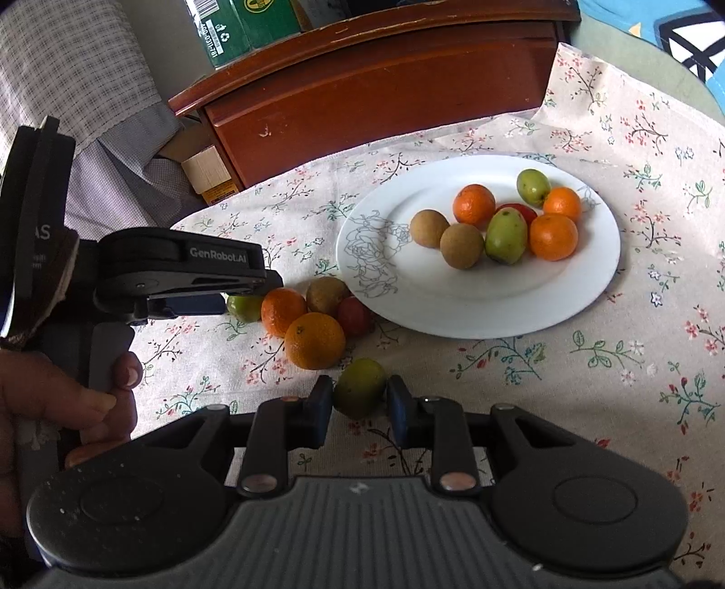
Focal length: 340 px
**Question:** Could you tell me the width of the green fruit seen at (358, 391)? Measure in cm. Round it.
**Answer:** 2cm or so.

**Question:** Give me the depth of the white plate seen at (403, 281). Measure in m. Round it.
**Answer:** 0.21m, roughly.

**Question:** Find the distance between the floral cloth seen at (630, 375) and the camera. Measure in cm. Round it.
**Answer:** Close to 13cm.

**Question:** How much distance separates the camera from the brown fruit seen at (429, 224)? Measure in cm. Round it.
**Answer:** 22cm.

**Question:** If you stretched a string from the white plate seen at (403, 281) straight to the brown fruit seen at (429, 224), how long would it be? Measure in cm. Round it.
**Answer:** About 4cm.

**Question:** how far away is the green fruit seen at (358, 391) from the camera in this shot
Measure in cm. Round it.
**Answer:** It's about 14cm away.

